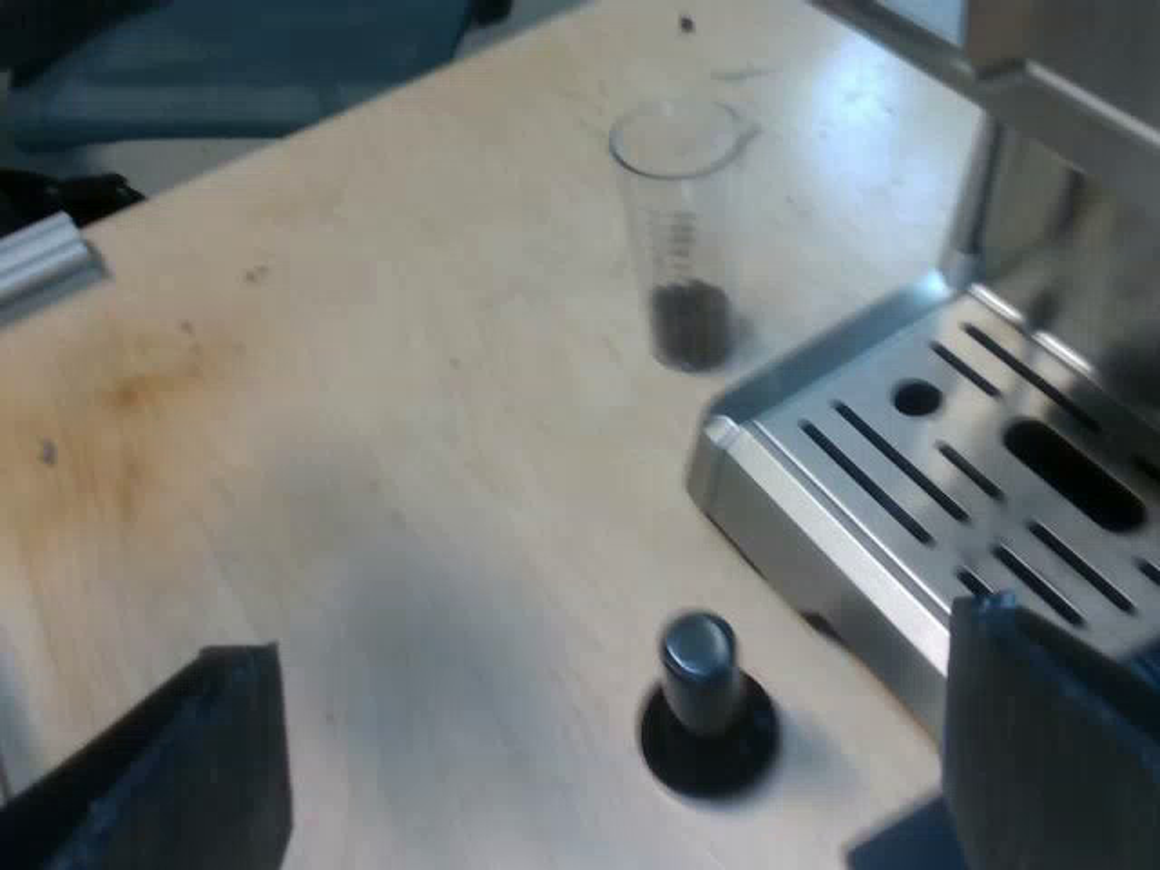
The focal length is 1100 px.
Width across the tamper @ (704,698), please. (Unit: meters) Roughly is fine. Maybe 0.05 m.
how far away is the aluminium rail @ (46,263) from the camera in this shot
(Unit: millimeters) About 593 mm.
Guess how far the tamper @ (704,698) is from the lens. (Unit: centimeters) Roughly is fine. That's 35 cm.
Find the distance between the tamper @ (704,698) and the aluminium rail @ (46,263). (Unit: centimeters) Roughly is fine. About 44 cm apart.
